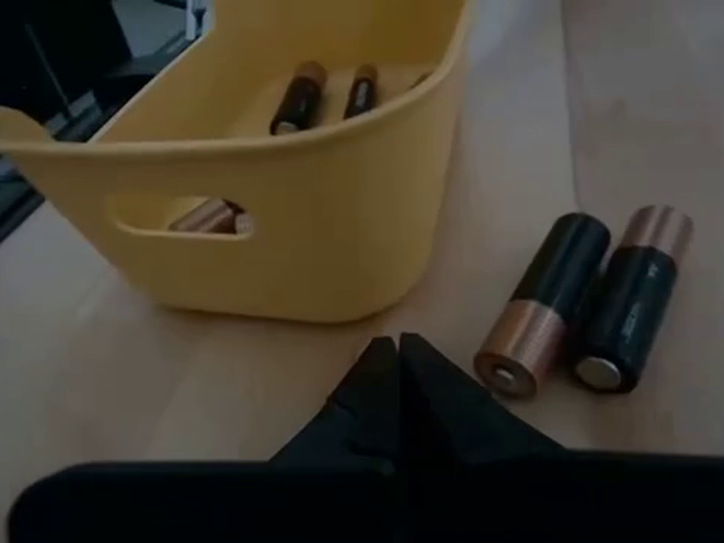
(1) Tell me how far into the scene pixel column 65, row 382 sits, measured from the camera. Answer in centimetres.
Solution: 12.2 centimetres
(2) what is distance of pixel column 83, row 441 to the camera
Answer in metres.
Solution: 0.109 metres
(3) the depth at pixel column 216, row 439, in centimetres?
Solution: 10.5 centimetres
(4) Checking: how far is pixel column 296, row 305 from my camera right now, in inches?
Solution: 4.6 inches
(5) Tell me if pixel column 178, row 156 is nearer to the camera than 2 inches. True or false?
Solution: False
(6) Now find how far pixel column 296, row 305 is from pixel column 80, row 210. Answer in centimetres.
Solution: 5.1 centimetres
